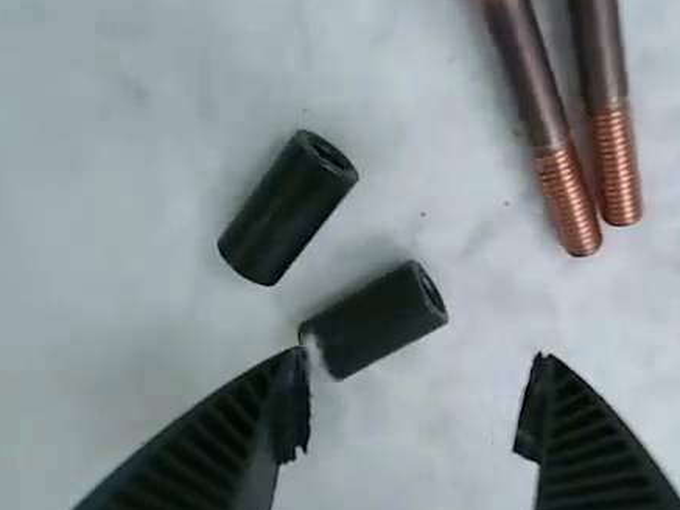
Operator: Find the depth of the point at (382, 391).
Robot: 19.2 centimeters
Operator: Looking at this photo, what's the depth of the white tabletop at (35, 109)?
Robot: 17.4 centimeters
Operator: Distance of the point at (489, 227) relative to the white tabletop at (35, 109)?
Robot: 11.4 centimeters
